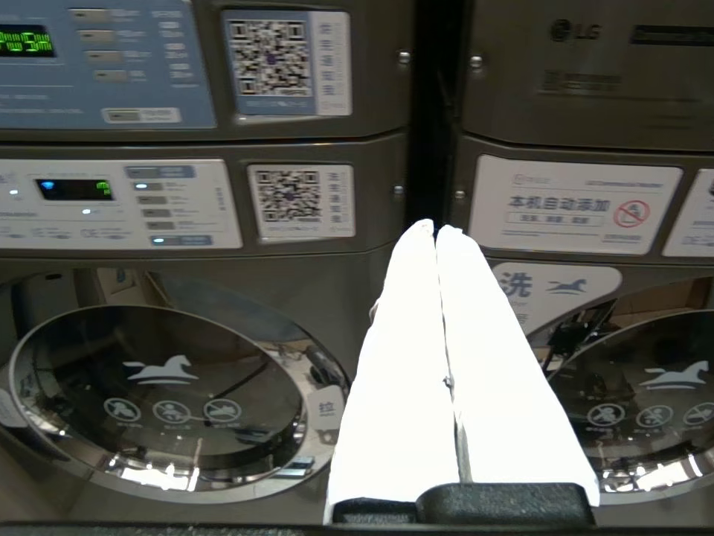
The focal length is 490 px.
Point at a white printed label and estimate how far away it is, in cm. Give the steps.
Pixel: (550, 205)
Edge pixels: (473, 200), (664, 213)
Apparent size = √((664 - 473)² + (213 - 200)²) = 191 px
Physical size ≈ 19.2 cm
Depth = focal length · physical size / apparent size = 490 · 19.2 / 191 = 49.3 cm
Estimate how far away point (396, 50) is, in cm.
42.3
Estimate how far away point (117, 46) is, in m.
0.39
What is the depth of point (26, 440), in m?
0.77
